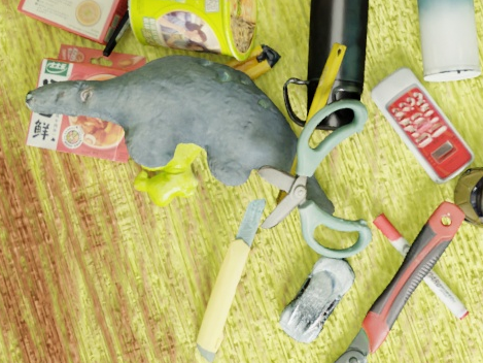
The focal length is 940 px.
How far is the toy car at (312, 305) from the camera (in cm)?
104.9
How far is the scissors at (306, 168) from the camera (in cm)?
101.9
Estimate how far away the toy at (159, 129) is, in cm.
103.5
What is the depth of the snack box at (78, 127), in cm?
108.7
